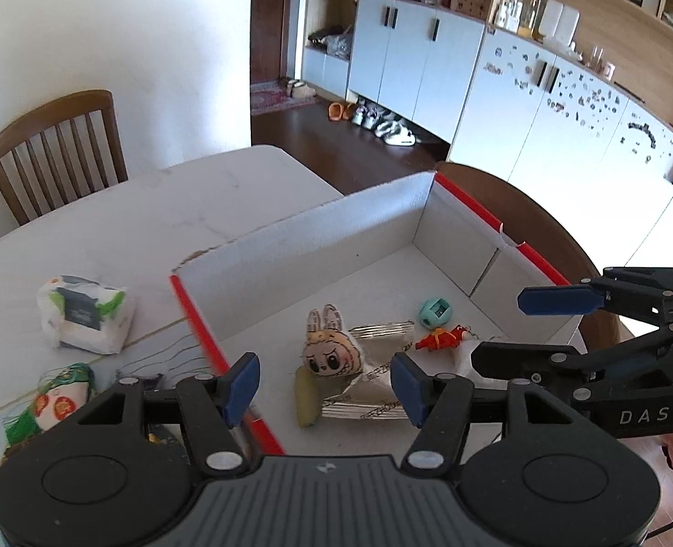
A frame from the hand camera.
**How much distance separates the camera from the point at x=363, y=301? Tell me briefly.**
Approximately 35.6 cm.

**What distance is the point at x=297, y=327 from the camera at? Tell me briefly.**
Maybe 32.7 cm.

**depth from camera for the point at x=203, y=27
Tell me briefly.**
It's 85.6 cm away.

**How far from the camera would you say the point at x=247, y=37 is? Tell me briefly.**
98.2 cm from the camera.

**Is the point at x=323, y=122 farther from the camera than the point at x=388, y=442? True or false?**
True

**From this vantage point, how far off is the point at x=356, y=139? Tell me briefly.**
Around 220.2 cm.

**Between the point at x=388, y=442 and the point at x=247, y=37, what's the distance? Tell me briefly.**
I'd say 127.1 cm.

